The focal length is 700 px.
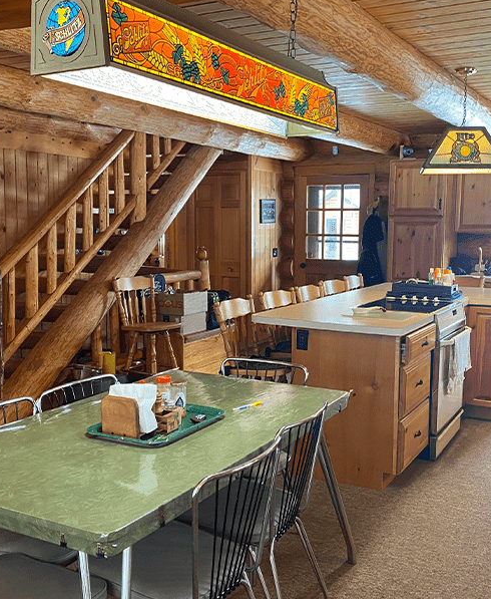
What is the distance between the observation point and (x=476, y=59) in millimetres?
5057

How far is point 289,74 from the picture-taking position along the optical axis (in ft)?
9.57

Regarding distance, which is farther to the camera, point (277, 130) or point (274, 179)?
point (274, 179)

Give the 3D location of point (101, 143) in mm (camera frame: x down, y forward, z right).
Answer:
(-1613, 7234, -1493)

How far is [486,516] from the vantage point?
3.90 metres

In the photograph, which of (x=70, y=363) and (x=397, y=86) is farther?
(x=70, y=363)

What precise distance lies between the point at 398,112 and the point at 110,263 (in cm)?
353

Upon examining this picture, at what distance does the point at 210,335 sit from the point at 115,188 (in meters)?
1.66

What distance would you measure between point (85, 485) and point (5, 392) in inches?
131

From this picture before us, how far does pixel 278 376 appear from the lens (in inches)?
192

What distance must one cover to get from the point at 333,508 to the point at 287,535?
0.49 meters

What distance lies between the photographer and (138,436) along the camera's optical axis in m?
2.59

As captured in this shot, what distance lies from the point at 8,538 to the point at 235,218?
6759mm

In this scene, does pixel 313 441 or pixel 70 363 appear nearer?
pixel 313 441

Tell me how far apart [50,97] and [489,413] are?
14.2 ft

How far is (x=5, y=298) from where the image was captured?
17.6ft

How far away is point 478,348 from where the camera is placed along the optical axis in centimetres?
569

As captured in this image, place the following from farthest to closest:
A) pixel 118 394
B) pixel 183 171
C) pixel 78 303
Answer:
pixel 183 171 → pixel 78 303 → pixel 118 394

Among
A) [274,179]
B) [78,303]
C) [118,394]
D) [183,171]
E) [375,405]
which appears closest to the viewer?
[118,394]

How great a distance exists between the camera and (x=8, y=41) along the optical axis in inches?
164

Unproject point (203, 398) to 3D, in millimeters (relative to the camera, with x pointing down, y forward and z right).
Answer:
(458, 3229, -192)

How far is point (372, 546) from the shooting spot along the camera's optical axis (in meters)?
3.57

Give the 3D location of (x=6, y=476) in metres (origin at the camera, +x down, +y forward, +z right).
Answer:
(0.57, 2.24, -0.77)
